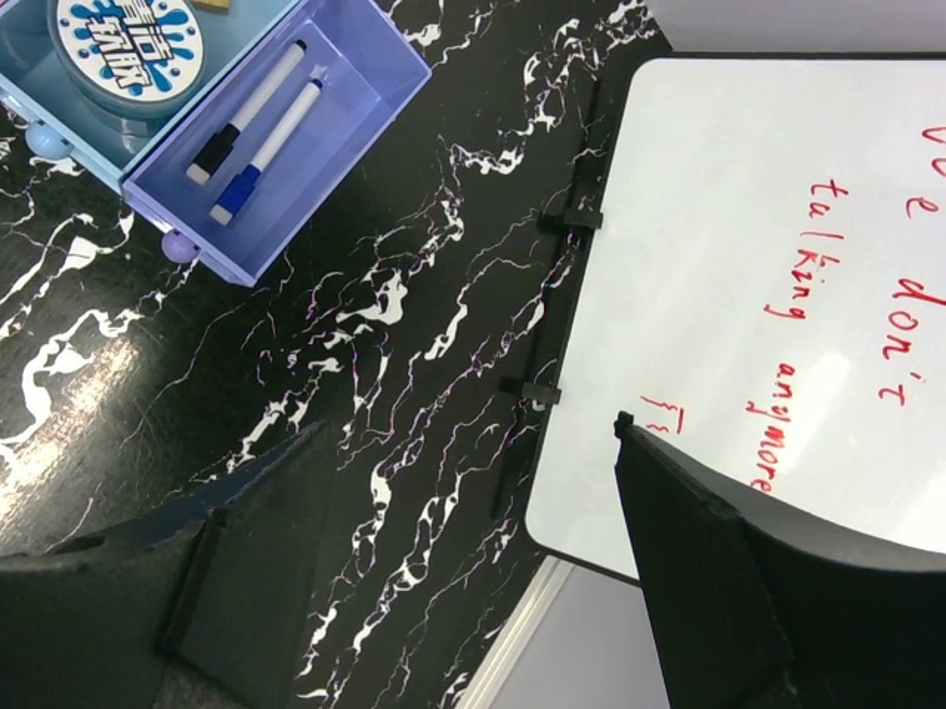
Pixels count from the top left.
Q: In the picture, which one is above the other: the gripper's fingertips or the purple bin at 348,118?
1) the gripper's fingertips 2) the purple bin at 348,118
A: 2
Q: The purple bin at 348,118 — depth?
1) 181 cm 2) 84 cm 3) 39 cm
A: 3
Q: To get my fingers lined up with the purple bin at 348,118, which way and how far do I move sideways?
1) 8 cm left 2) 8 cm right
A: 1
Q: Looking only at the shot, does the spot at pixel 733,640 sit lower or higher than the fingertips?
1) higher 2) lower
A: 2
